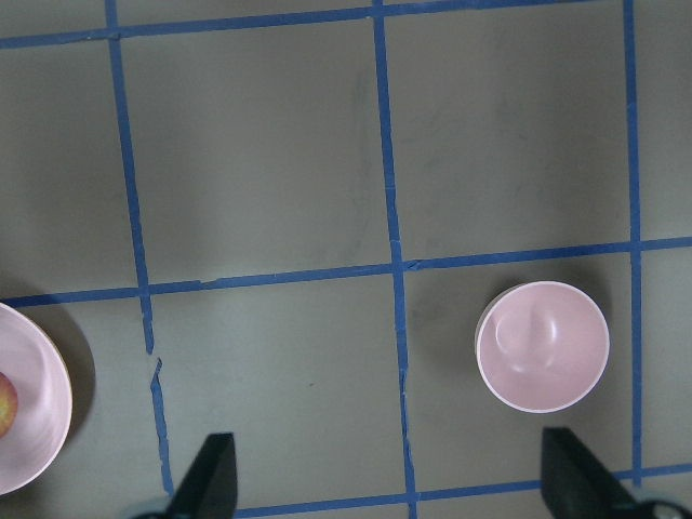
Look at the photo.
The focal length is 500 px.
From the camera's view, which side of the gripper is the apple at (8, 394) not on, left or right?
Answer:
right
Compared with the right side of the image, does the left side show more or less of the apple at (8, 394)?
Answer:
more
